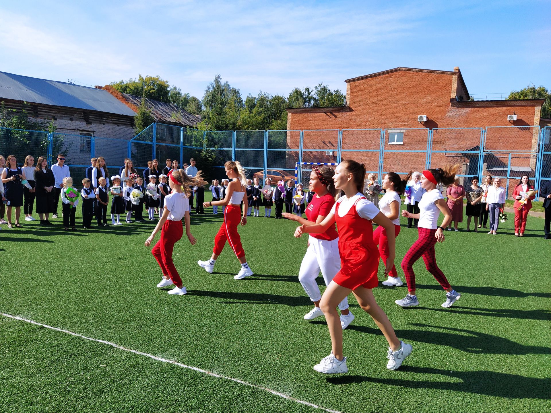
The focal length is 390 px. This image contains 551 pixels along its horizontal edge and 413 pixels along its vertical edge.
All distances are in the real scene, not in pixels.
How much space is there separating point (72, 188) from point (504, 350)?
409 inches

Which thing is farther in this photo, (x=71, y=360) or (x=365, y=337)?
(x=365, y=337)

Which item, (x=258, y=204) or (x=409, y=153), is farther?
(x=409, y=153)

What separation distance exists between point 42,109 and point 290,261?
81.1 feet

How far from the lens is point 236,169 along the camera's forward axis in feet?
20.8

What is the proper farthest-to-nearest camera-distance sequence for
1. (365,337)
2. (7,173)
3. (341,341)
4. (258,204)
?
1. (258,204)
2. (7,173)
3. (365,337)
4. (341,341)

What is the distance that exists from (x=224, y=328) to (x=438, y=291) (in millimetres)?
3566

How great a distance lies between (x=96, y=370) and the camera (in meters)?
3.37

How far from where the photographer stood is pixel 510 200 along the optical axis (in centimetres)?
2186

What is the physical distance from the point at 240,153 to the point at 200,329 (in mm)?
23010

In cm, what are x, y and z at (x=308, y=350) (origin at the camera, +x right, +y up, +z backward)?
(34, -146, -392)

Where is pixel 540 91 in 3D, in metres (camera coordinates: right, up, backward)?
(38.82, 16.92, -56.84)

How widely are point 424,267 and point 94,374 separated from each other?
6151mm

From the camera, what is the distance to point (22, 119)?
856 inches

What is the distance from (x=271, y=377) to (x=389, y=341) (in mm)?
1102

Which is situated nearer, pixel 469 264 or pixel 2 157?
pixel 469 264

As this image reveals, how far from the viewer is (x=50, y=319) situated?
4.42 m

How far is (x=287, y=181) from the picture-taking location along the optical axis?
54.0ft

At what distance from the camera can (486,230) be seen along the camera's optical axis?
1337cm

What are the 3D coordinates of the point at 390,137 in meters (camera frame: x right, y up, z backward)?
(8.78, 5.26, -29.56)

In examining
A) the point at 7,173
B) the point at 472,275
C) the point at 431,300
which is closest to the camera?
the point at 431,300

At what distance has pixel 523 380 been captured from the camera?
3.43 m

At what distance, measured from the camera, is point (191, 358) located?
3.64m
